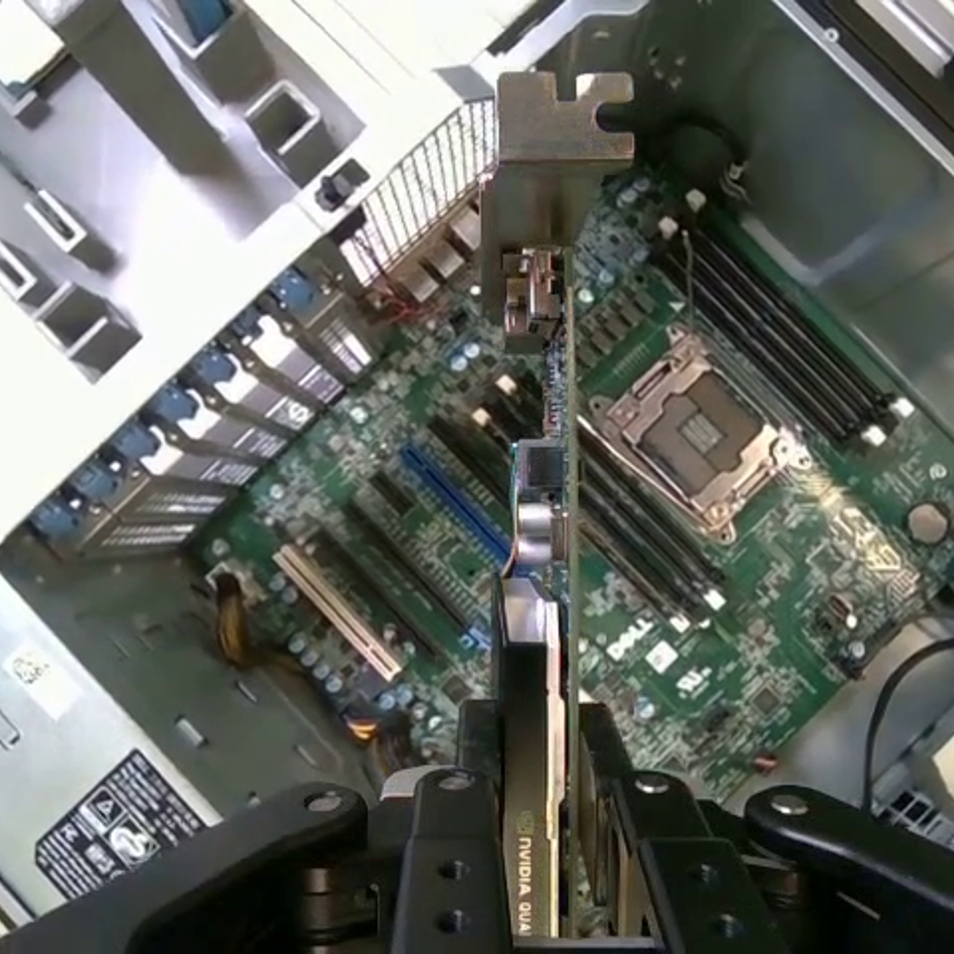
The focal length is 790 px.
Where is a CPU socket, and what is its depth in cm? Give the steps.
Location: (684, 428)
Endpoints: (640, 377), (751, 496)
Size in the image = √((751 - 640)² + (496 - 377)²) = 163 px
True size ≈ 8.3 cm
Depth = focal length × true size / size in the image = 790 × 8.3 / 163 = 40.2 cm
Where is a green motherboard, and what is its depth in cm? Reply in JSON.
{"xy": [720, 640], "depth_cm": 39.9}
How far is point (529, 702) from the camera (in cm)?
15.3
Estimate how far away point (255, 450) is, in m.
0.376
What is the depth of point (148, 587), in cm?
34.9
